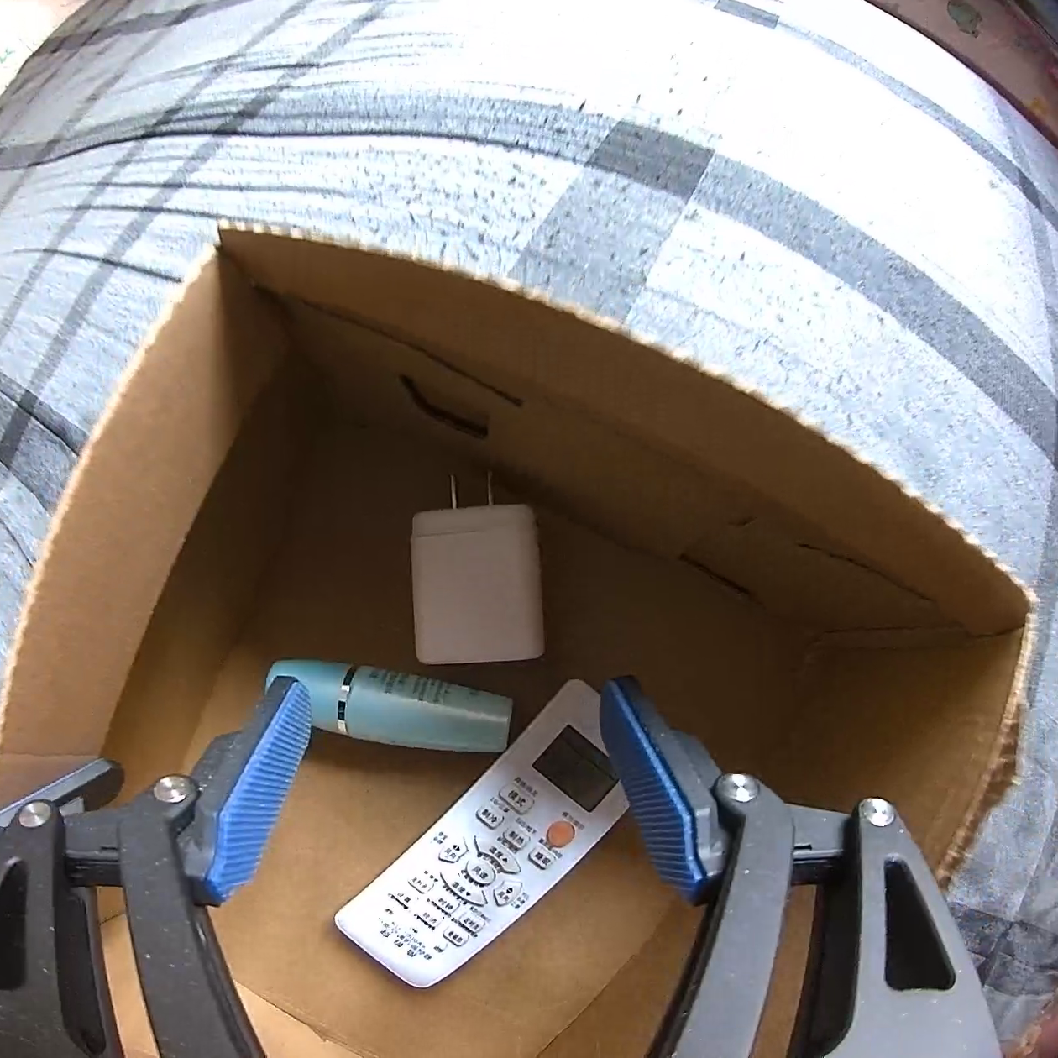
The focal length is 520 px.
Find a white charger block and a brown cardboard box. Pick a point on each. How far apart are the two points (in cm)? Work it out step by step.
White charger block: at (474, 559), depth ≈ 16.6 cm
Brown cardboard box: at (796, 612), depth ≈ 15.2 cm
Difference in the image plane ≈ 11.4 cm
Depth difference = 16.6 - 15.2 = 1.4 cm
Distance = sqrt(difference in the image plane^2 + depth difference^2) = sqrt(11.4^2 + 1.4^2) = 11.5 cm
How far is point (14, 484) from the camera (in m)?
0.249
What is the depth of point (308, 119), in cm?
25.5
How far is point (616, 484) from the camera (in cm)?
13.9
